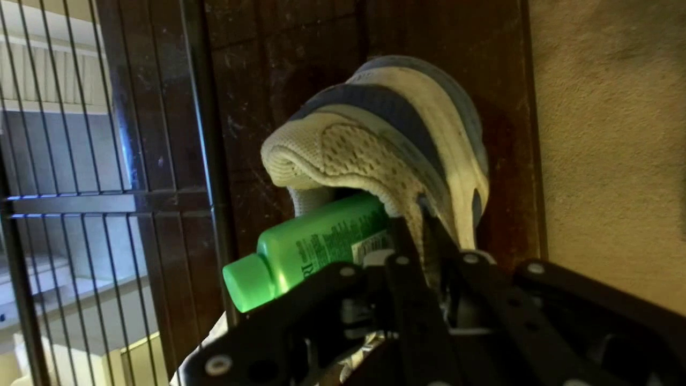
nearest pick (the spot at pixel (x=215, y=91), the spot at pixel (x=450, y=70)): the spot at pixel (x=450, y=70)
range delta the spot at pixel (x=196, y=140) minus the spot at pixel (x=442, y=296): 334 millimeters
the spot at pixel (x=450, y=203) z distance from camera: 192 millimeters
